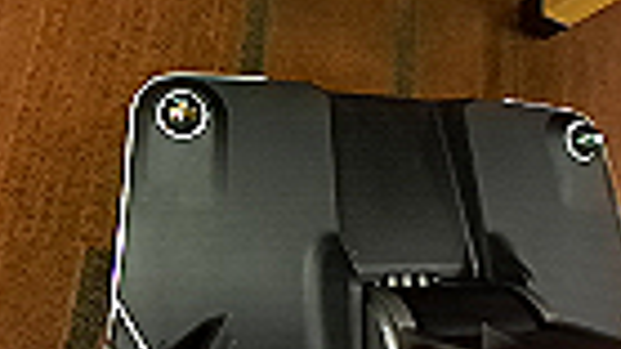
**Find the distance between the spot at (270, 248) and the camera. Answer in cm.**
43.2 cm

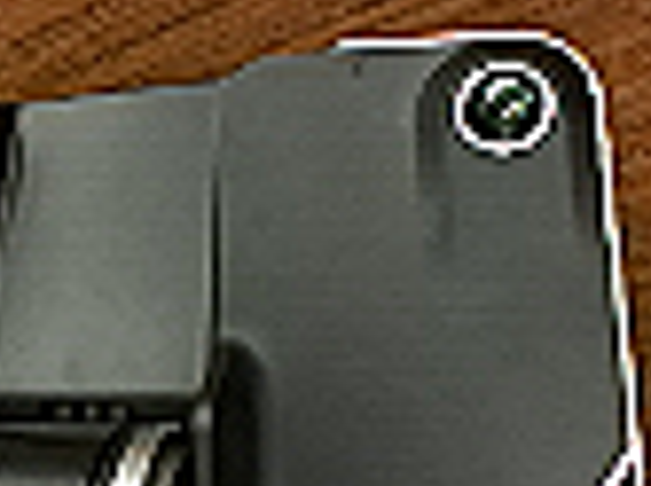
**Find the distance between the spot at (396, 435) and the camera. Answer in cm.**
39.0 cm

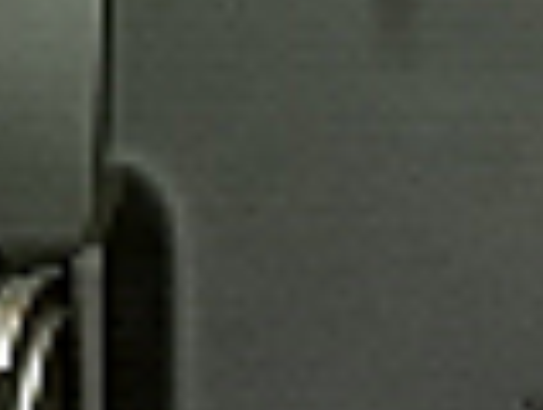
**Find the distance between the spot at (220, 384) and the camera. Answer in cm.**
41.1 cm

